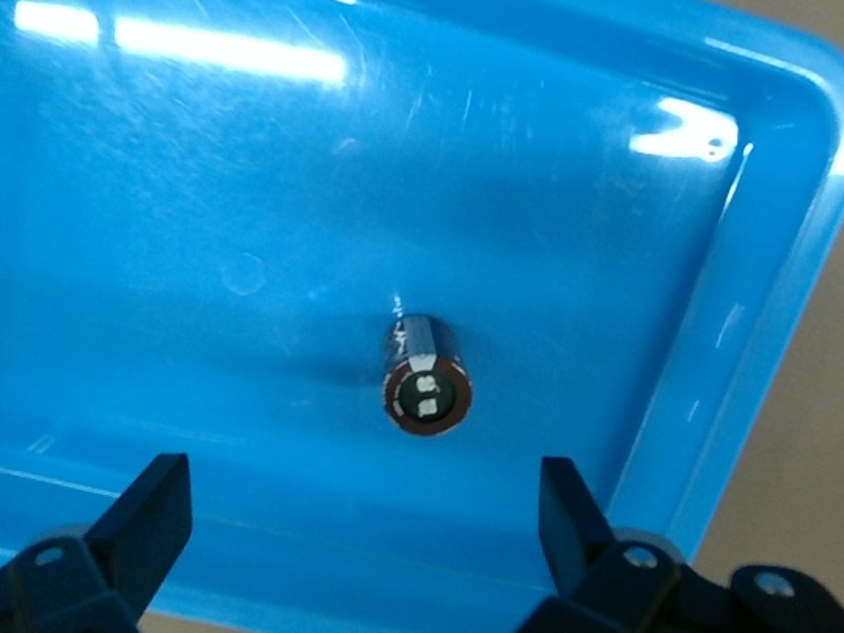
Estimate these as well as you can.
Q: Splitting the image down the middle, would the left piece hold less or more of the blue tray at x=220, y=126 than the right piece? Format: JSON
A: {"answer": "more"}
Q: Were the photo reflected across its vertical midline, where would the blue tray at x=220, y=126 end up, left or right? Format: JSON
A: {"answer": "right"}
